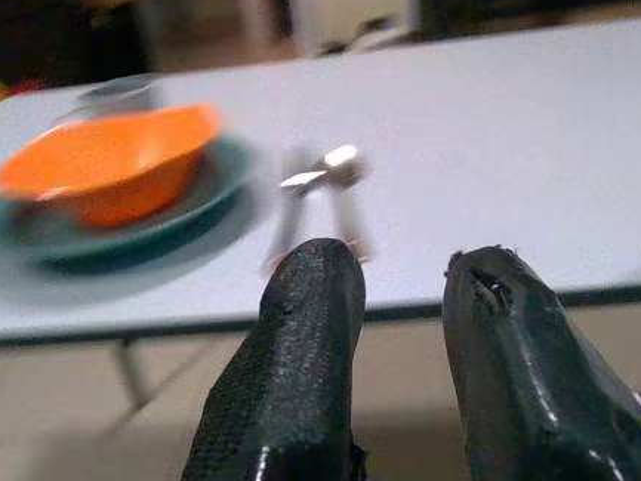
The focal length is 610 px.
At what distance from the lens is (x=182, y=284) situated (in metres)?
0.400

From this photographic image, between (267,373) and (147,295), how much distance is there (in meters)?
0.348

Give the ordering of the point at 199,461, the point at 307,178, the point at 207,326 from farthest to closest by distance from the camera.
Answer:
the point at 307,178 → the point at 207,326 → the point at 199,461

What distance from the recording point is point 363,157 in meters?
0.542

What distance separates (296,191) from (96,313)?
7.29 inches

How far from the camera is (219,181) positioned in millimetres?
498

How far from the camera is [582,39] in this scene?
86.3 cm

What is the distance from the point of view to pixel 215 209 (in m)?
0.488

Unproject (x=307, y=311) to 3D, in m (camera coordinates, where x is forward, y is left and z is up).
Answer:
(0.072, 0.002, -0.008)

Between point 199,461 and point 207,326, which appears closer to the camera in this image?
point 199,461

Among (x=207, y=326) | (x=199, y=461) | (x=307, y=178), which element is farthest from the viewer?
(x=307, y=178)

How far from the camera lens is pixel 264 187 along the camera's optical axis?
51.7 centimetres

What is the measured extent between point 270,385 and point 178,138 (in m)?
0.495

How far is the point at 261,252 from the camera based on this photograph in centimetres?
42.6

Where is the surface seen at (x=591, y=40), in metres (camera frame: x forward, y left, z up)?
(0.852, -0.397, 0.293)

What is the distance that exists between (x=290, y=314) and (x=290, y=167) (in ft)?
1.570

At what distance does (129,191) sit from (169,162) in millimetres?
35

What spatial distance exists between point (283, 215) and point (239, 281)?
8.7 centimetres

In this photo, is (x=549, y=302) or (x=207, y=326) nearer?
(x=549, y=302)

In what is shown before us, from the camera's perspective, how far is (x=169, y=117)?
0.549 m

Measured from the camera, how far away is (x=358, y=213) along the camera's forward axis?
45.3cm

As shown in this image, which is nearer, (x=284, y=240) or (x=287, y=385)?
(x=287, y=385)

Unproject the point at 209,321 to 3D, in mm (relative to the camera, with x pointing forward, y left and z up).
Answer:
(364, 65, -49)
